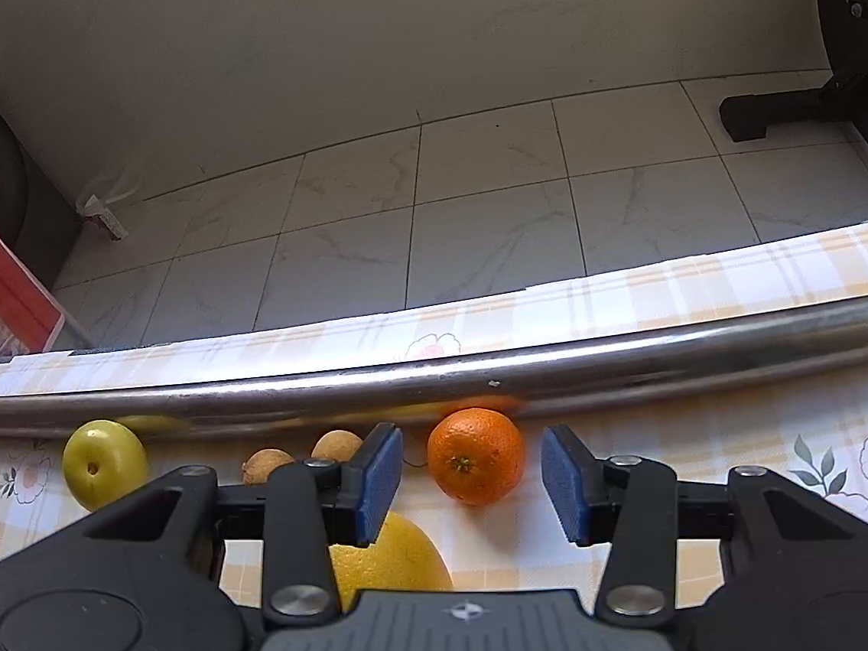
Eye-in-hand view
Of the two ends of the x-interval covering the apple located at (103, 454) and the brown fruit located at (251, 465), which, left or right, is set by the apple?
left

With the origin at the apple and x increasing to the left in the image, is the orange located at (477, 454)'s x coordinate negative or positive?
negative

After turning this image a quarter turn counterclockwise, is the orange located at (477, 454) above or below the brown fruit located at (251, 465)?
above

